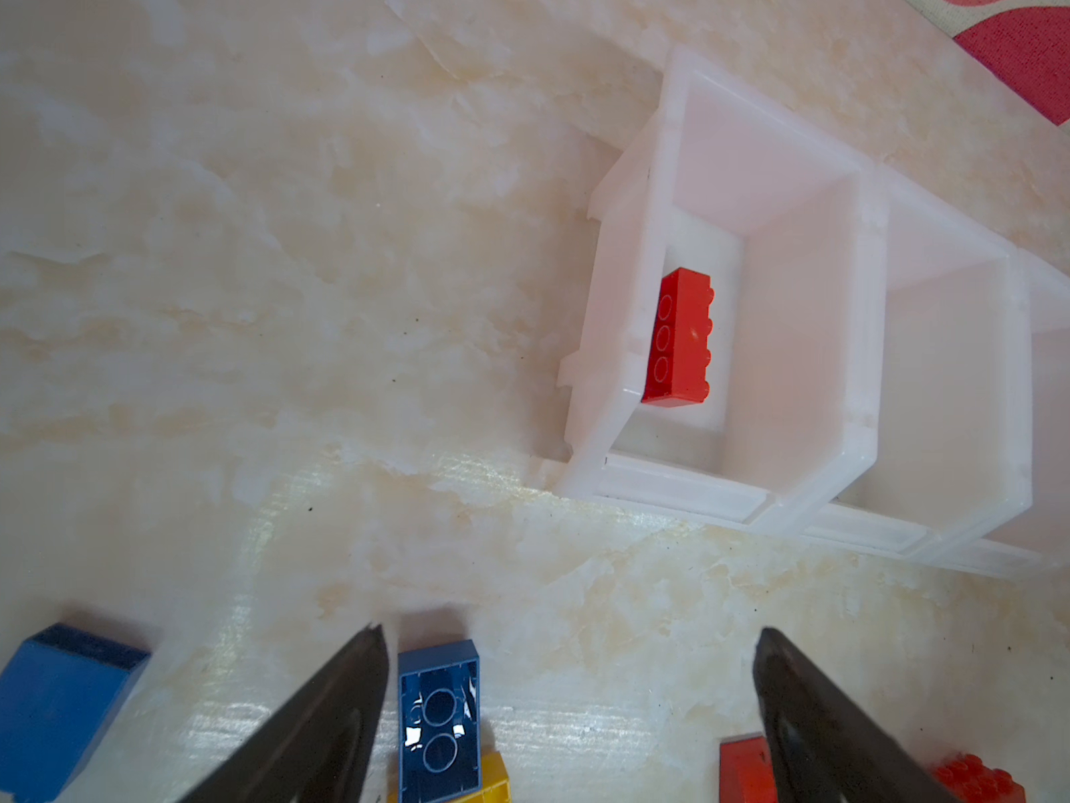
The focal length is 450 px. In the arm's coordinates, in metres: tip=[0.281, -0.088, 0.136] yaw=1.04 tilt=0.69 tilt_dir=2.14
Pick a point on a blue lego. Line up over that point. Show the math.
Blue lego: pixel (439, 673)
Going straight down, the gripper lands at: (471, 545)
Gap right in the image ~ -0.014 m
Gap up in the image ~ -0.043 m
Image right, in the arm's axes = (cos(yaw), sin(yaw)) = (cos(1.04), sin(1.04)) = (0.506, 0.862)
Image up, in the arm's axes = (-sin(yaw), cos(yaw)) = (-0.862, 0.506)
Move = gap right * image right + gap up * image up = -0.014 * (0.506, 0.862) + (-0.043) * (-0.862, 0.506) = (0.030, -0.034) m
Target = tip + move = (0.281, -0.088) + (0.030, -0.034) = (0.311, -0.122) m
Distance to move = sqrt(0.030**2 + (-0.034)**2) = 0.045 m
Lined up before moving (within 0.02 m)? 0.045 >= 0.02, so no
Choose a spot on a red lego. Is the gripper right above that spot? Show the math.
Red lego: pixel (683, 324)
Going straight down, the gripper lands at: (471, 545)
Gap right in the image ~ 0.099 m
Gap up in the image ~ 0.101 m
Image right, in the arm's axes = (cos(yaw), sin(yaw)) = (cos(1.04), sin(1.04)) = (0.506, 0.862)
Image up, in the arm's axes = (-sin(yaw), cos(yaw)) = (-0.862, 0.506)
Move = gap right * image right + gap up * image up = 0.099 * (0.506, 0.862) + 0.101 * (-0.862, 0.506) = (-0.037, 0.136) m
Target = tip + move = (0.281, -0.088) + (-0.037, 0.136) = (0.244, 0.048) m
Distance to move = sqrt((-0.037)**2 + 0.136**2) = 0.141 m
Lined up (within 0.02 m)? 0.141 >= 0.02, so no
